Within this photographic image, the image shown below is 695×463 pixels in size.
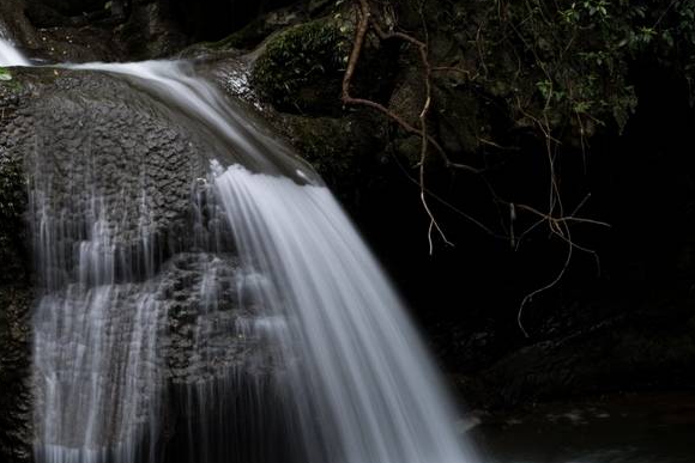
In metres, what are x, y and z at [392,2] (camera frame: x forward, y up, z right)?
(6.59, 1.78, 0.35)

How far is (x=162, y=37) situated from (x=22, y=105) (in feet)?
10.8

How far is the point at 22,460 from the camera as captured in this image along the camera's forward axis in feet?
15.6

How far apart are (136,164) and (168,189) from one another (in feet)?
0.92

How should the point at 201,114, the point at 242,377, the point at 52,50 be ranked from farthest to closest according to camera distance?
the point at 52,50, the point at 201,114, the point at 242,377

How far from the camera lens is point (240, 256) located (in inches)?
201

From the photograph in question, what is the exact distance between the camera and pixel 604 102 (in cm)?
643

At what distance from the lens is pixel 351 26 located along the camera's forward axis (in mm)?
6461

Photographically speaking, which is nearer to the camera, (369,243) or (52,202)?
(52,202)

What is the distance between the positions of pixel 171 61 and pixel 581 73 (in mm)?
3319

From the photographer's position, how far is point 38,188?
513cm

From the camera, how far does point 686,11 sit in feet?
22.4

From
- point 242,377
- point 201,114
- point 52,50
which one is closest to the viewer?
point 242,377

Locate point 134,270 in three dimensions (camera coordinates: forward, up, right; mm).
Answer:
(4988, -233, -1256)

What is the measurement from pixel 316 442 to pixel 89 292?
1606 mm

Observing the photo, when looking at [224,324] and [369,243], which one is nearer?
[224,324]

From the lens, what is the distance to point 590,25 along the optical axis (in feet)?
21.5

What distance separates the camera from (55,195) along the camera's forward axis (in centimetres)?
513

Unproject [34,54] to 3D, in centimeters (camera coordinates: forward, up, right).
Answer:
(807, 170, -300)

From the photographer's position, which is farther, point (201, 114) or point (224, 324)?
point (201, 114)

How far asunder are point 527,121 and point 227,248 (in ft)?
8.34

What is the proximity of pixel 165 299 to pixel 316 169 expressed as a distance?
5.57ft

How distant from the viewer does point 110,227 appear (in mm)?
5053
